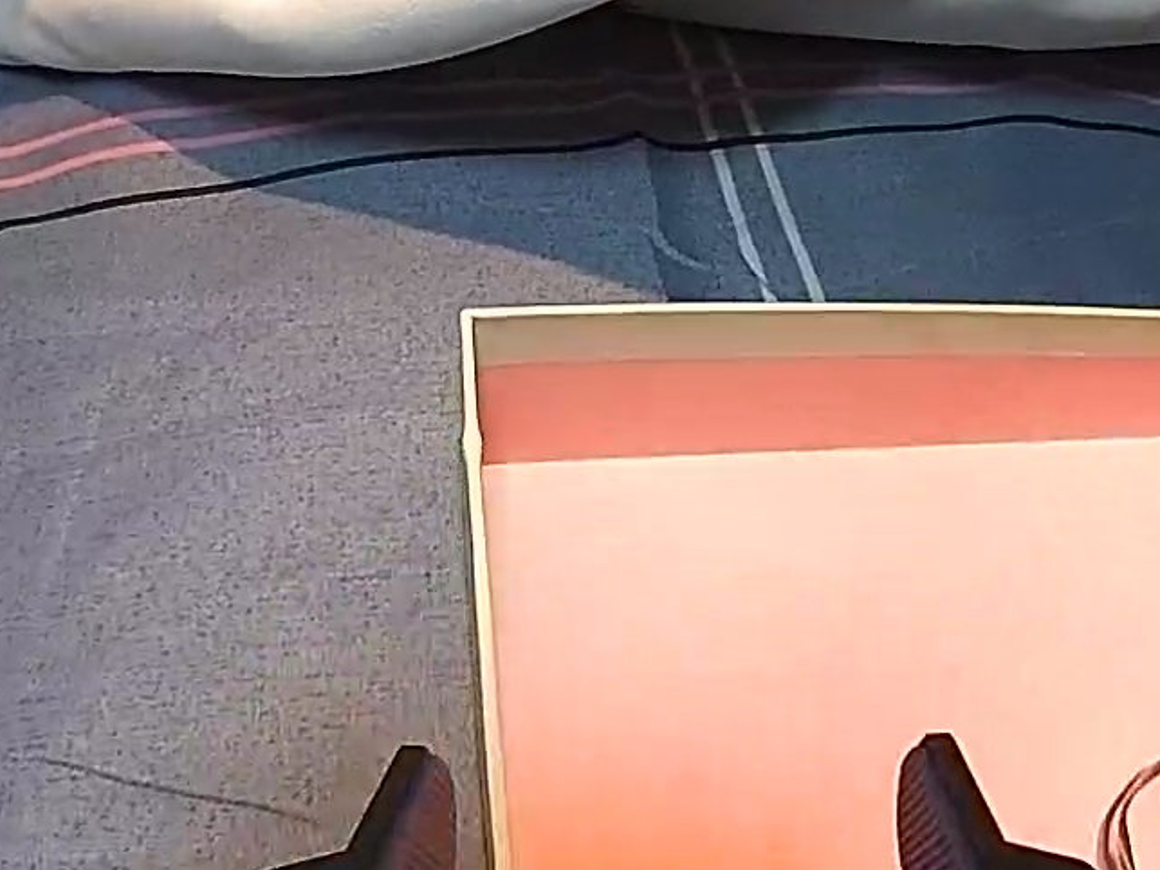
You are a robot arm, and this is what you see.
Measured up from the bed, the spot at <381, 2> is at 0.070 meters.
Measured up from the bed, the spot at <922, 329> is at 0.036 meters.
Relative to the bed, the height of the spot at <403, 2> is 0.072 meters.
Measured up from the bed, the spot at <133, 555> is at 0.000 meters.
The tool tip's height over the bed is 0.071 meters.
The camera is 0.197 meters above the bed.
